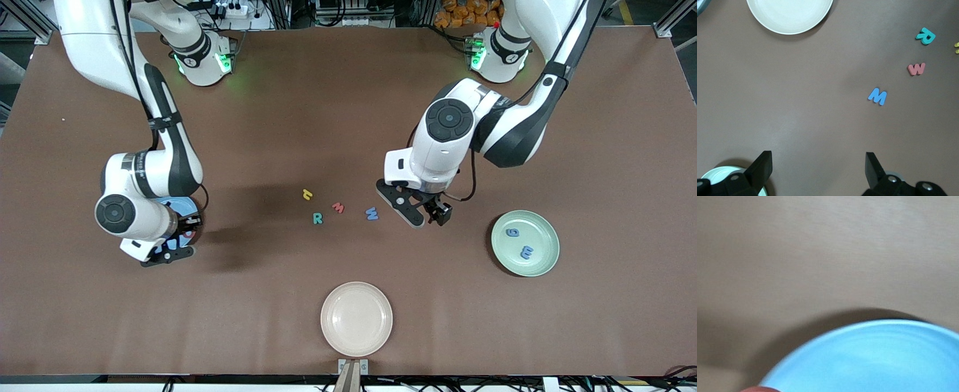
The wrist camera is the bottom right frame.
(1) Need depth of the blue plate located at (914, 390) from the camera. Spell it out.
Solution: Ten inches.
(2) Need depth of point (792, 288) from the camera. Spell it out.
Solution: Nine inches.
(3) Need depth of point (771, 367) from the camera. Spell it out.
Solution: Nine inches.
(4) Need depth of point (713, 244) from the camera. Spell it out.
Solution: Eight inches.
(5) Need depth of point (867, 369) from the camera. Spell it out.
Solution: Ten inches.
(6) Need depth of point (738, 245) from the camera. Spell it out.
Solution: Eight inches.
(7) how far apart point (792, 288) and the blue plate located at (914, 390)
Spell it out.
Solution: Five inches.
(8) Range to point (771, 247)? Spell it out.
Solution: Nine inches.
